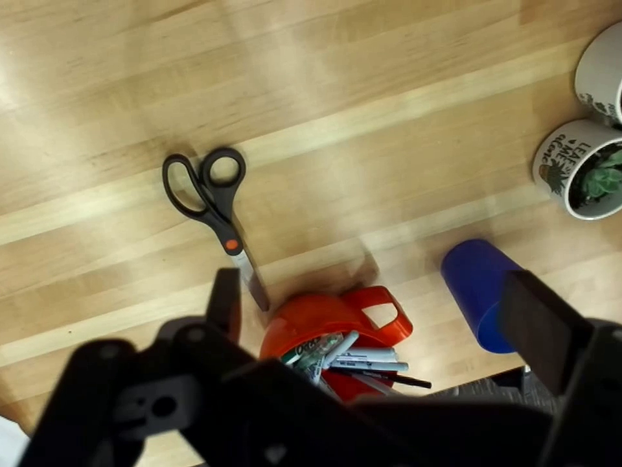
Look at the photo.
### Which one is more in the foreground, the spot at pixel (72, 157) or the red bowl near (310, 318)?
The spot at pixel (72, 157)

### closest to cam between the spot at pixel (183, 397) and the black scissors near (229, 235)?
The spot at pixel (183, 397)

### what depth is the spot at pixel (330, 310) at
[metres]
0.458 metres

### As seen in the photo, which lies farther from the camera: the spot at pixel (232, 124) or the spot at pixel (602, 237)?
The spot at pixel (602, 237)

### Which of the two, the spot at pixel (6, 301) or the spot at pixel (126, 64), is further from the camera?
The spot at pixel (6, 301)

### distance the red bowl near (310, 318) and the black scissors near (229, 235)
[metres]
0.109 metres

### Measure the spot at pixel (232, 124) to the spot at pixel (6, 301), straight line. [metres]
0.271 metres

